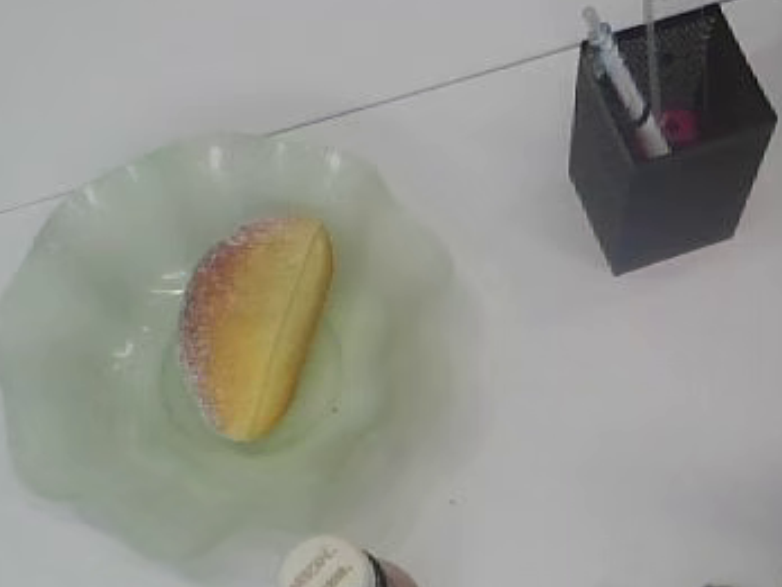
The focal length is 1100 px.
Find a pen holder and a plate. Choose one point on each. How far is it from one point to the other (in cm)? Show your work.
Pen holder: pixel (673, 203), depth ≈ 53.9 cm
Plate: pixel (108, 437), depth ≈ 53.5 cm
Gap in the image plane ≈ 29.6 cm
Depth gap = 53.9 - 53.5 = 0.4 cm
Straight-line distance = √(gap in the image plane² + depth gap²) = √(29.6² + 0.4²) = 29.6 cm
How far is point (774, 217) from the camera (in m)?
0.612
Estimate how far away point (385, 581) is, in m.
0.399
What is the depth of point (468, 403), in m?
0.568
